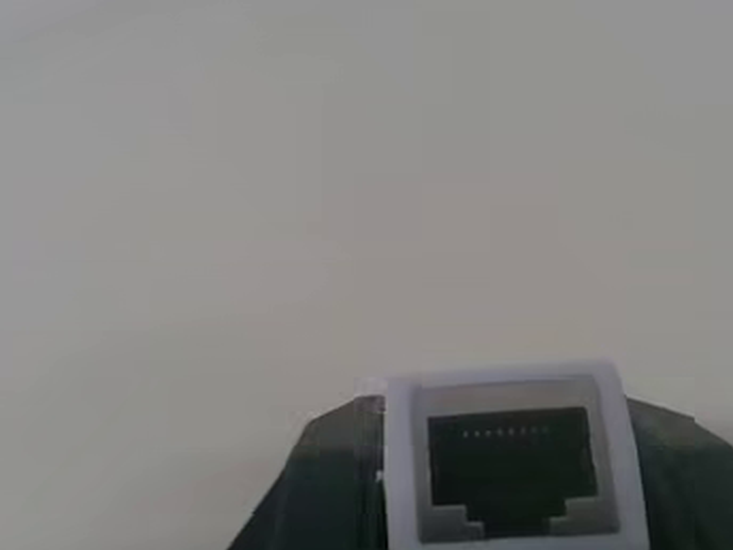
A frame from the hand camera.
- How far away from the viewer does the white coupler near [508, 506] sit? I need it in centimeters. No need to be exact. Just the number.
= 7
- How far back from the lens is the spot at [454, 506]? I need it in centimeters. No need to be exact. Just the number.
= 7
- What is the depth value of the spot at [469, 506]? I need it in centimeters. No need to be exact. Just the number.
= 7
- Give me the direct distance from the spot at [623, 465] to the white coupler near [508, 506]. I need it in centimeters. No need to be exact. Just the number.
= 1
